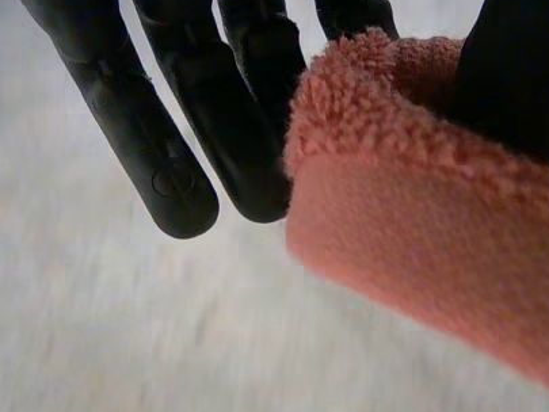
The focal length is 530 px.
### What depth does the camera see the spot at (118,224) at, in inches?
around 31.1 in

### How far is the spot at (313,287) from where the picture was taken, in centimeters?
around 70.9 cm

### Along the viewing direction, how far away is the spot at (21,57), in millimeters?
around 995 mm

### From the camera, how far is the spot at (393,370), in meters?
around 0.641 m

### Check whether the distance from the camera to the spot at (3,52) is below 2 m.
yes

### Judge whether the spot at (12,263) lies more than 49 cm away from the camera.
yes

